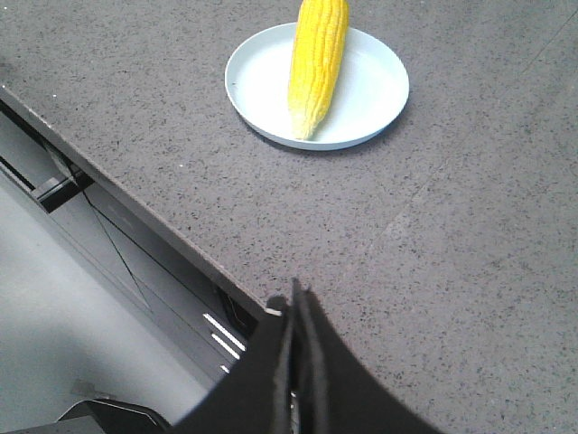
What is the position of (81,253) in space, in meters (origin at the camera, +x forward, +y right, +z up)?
(1.283, -0.586, -0.135)

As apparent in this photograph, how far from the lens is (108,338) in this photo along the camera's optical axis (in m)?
1.170

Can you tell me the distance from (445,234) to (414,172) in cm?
6.8

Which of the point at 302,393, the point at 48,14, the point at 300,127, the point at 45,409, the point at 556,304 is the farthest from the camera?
the point at 45,409

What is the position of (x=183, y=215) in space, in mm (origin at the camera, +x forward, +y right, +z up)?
(372, -86, -8)

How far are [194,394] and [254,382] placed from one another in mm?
1136

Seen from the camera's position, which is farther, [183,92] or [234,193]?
[183,92]

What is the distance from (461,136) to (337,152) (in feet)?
0.406

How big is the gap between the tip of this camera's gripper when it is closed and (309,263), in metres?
0.234

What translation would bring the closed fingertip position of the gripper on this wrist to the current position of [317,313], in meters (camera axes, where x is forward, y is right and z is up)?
(-0.017, 0.004, 0.008)

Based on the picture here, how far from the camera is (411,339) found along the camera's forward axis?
1.040ft

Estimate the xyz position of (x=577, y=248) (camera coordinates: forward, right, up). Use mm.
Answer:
(364, 236, -34)

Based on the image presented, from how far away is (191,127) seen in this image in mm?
430

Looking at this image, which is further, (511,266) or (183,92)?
(183,92)

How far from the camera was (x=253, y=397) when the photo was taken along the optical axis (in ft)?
0.231

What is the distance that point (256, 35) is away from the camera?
48.2 cm

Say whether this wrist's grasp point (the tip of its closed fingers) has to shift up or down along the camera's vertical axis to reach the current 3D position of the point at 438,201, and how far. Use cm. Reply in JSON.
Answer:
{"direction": "up", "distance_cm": 3.7}

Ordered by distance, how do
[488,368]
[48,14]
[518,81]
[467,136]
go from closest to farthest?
1. [488,368]
2. [467,136]
3. [518,81]
4. [48,14]

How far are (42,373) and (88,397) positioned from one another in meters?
0.138

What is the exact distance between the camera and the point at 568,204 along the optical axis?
0.389 metres

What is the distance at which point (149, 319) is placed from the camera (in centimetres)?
118.6

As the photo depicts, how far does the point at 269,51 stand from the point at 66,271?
3.467ft

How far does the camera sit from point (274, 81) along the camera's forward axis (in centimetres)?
46.7

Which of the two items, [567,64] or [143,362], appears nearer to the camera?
[567,64]

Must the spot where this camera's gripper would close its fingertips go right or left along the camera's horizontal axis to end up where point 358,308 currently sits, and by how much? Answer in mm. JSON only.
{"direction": "right", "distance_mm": 51}

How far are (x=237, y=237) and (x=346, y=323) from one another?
0.109m

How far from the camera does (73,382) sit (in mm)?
1103
